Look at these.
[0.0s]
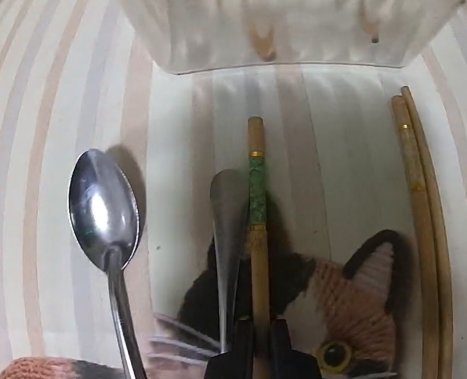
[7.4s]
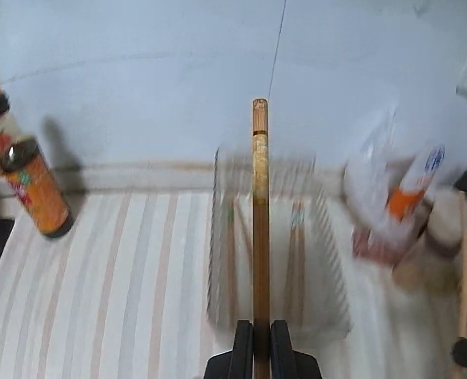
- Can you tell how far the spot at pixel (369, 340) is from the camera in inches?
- The camera is separated from the spot at pixel (369, 340) by 13.5 inches.
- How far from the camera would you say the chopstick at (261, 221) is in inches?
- In camera coordinates, the chopstick at (261, 221) has a depth of 5.1 inches.
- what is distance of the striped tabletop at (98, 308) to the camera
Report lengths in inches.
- The striped tabletop at (98, 308) sits 14.2 inches from the camera.
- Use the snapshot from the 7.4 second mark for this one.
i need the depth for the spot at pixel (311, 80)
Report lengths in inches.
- Relative to the camera, the spot at pixel (311, 80) sits at a depth of 14.6 inches.
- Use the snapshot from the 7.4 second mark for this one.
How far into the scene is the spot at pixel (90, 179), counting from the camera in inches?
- Relative to the camera, the spot at pixel (90, 179) sits at a depth of 19.2 inches.
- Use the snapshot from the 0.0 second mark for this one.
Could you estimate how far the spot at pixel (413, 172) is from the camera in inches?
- Along the camera's viewing axis, the spot at pixel (413, 172) is 5.2 inches out.
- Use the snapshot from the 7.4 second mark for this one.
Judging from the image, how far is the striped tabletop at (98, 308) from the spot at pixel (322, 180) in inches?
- A straight line from the striped tabletop at (98, 308) to the spot at pixel (322, 180) would be 15.8 inches long.
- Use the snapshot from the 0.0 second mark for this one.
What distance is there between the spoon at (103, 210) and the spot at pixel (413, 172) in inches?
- distance from the spoon at (103, 210) to the spot at pixel (413, 172) is roughly 5.8 inches
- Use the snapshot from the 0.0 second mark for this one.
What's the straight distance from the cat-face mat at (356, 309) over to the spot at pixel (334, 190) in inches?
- distance from the cat-face mat at (356, 309) to the spot at pixel (334, 190) is roughly 2.2 inches
